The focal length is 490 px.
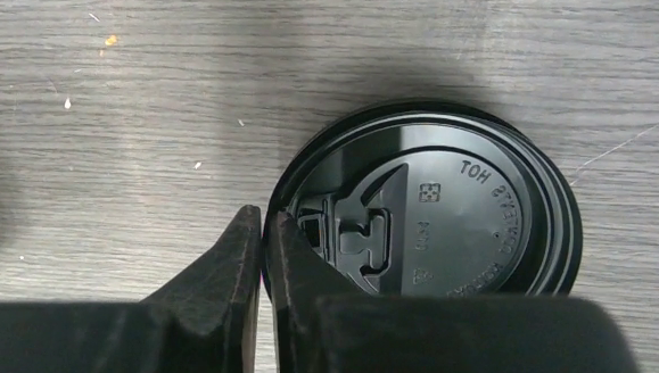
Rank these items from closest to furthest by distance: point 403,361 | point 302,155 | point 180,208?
1. point 403,361
2. point 302,155
3. point 180,208

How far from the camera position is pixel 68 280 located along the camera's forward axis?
19.9cm

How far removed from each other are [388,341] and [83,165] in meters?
0.17

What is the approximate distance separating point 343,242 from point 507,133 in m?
0.06

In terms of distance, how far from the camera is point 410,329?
0.113 ft

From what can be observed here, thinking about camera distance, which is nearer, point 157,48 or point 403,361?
point 403,361

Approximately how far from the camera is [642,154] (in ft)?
0.55

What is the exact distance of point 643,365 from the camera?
0.701 ft

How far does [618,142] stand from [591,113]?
0.01m

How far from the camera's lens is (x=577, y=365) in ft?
0.11

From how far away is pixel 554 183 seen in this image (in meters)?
0.15

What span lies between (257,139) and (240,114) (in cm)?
1.1

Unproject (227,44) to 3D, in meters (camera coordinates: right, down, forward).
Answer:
(-0.032, -0.044, 0.150)

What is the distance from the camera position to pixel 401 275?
166 millimetres

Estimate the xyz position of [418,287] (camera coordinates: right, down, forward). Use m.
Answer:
(0.029, 0.033, 0.168)

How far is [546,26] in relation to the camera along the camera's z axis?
5.81 inches

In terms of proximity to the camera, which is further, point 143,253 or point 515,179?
point 143,253

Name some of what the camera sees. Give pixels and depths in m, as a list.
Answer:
- black lid [458, 225]: 0.157 m
